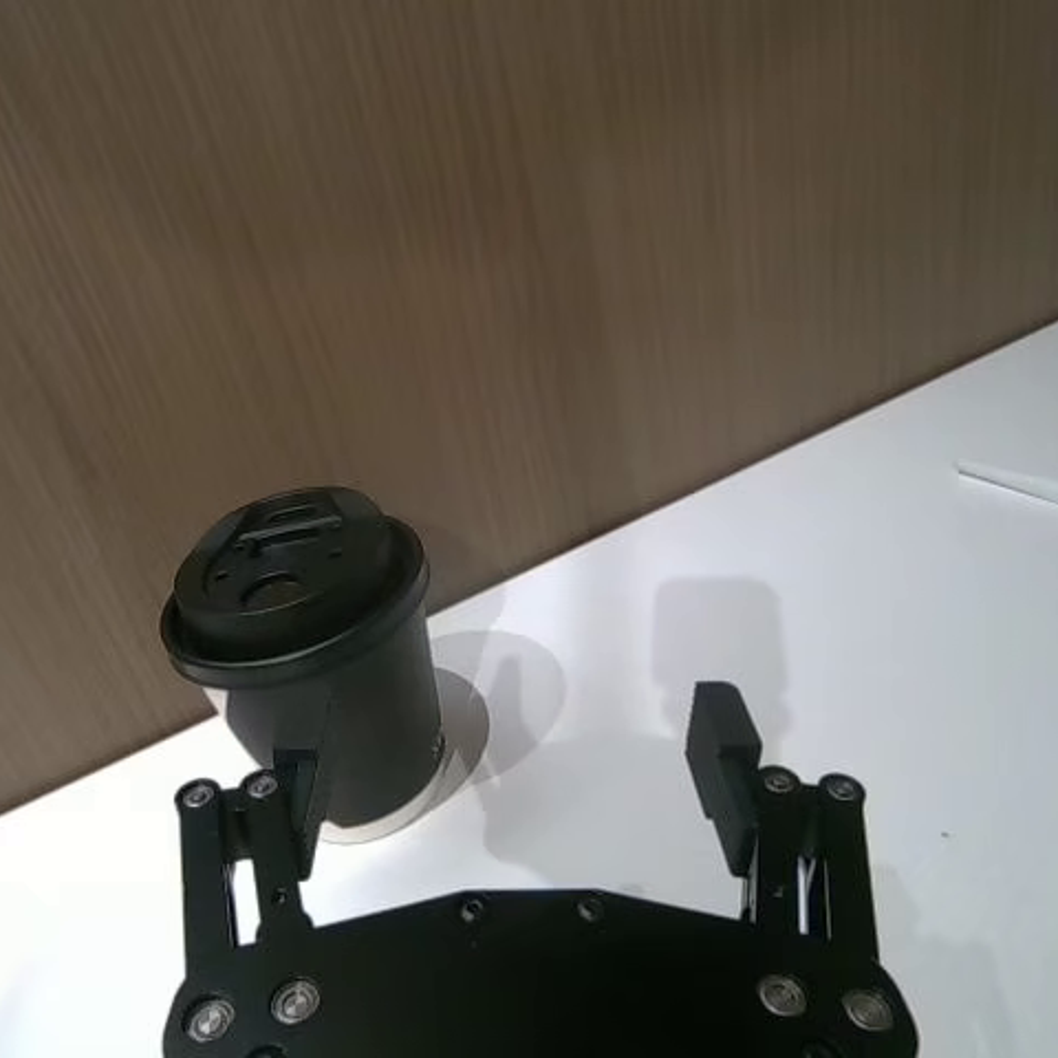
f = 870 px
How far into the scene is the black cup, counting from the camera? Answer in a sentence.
The distance between the lens and the black cup is 25.6 cm.
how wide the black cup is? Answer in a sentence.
The breadth of the black cup is about 11.4 cm.
